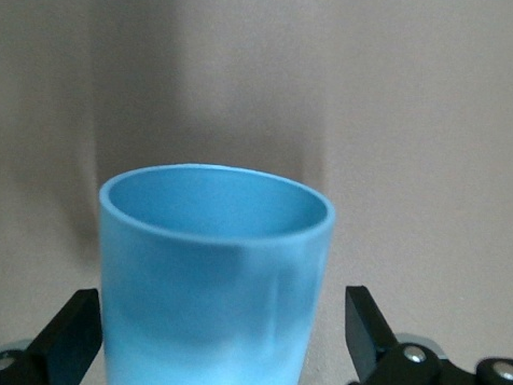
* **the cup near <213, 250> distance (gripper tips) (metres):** 0.07
